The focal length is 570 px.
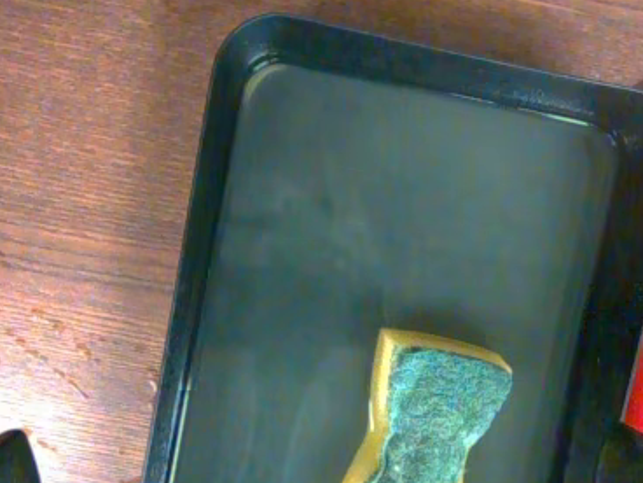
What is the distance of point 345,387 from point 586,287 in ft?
0.40

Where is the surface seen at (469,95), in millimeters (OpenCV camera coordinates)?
(67, -66, 257)

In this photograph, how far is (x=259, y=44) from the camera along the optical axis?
0.772 feet

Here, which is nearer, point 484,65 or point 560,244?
point 484,65

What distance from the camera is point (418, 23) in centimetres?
26.3

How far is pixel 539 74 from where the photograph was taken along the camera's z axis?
0.22 meters

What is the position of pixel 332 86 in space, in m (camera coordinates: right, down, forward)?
(0.005, -0.069, 0.257)

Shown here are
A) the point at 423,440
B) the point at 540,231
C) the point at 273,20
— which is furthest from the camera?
the point at 540,231

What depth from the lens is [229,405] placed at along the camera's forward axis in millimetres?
260

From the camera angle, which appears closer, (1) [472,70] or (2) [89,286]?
(1) [472,70]

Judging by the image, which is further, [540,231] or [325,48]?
[540,231]

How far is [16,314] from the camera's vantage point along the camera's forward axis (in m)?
0.26

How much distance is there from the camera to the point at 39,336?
10.22 inches

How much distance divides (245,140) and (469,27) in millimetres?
115

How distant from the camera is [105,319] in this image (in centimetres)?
26.1

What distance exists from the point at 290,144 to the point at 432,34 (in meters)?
0.08

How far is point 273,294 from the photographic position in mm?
259

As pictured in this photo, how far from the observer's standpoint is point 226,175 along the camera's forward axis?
0.26 meters

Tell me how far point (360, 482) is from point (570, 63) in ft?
0.70

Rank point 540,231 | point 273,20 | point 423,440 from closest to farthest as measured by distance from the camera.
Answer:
point 273,20 → point 423,440 → point 540,231

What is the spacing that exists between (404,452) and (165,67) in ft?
0.66

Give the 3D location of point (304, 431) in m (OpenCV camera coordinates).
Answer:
(-0.008, 0.088, 0.262)

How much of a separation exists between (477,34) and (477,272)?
110mm
